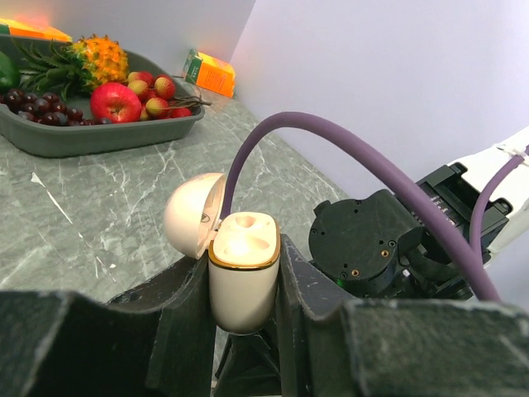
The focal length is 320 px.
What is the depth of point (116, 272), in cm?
37.0
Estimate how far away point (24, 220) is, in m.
0.364
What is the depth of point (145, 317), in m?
0.049
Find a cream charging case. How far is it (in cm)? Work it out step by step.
Location: (243, 243)
Endpoints: (191, 179), (271, 313)
Apparent size = √((271 - 191)² + (313 - 179)²) = 156 px
True size ≈ 5.1 cm
Distance = focal length × true size / apparent size = 320 × 5.1 / 156 = 10.5 cm
